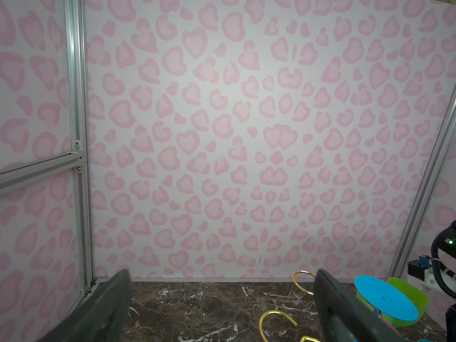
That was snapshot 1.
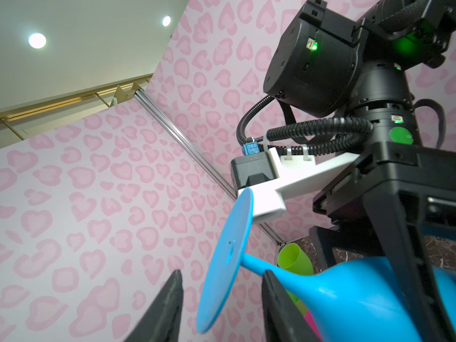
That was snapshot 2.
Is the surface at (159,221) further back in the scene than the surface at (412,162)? Yes.
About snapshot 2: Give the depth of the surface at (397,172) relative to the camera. Maybe 9.7 centimetres.
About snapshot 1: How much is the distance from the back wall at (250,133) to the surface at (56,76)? Roughly 52.6 centimetres.
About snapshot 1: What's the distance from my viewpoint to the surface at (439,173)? I'd say 73.7 centimetres.
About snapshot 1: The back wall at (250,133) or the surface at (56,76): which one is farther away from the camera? the back wall at (250,133)
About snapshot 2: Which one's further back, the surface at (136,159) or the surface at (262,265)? I think the surface at (136,159).
